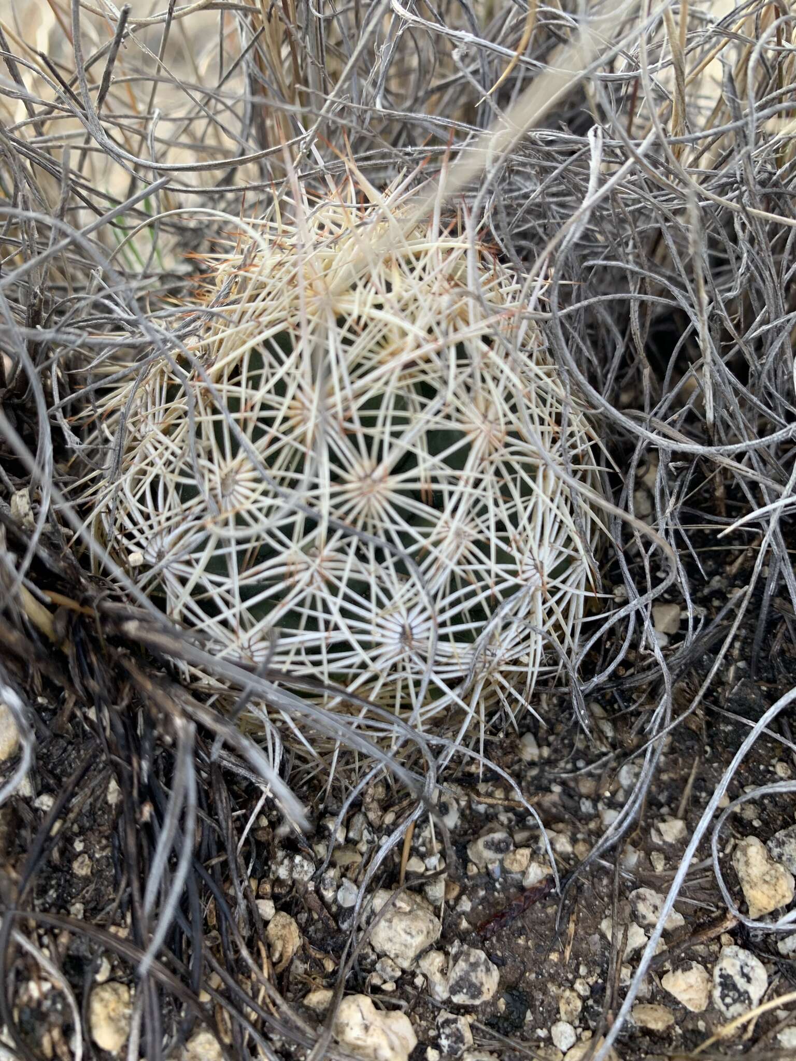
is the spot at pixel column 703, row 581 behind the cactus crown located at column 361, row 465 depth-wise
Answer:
Yes.
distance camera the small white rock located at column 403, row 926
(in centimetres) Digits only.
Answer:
17.7
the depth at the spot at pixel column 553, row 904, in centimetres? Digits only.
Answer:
18.2
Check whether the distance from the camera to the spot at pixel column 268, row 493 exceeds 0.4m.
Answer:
No.
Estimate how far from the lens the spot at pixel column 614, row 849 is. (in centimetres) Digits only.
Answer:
18.6
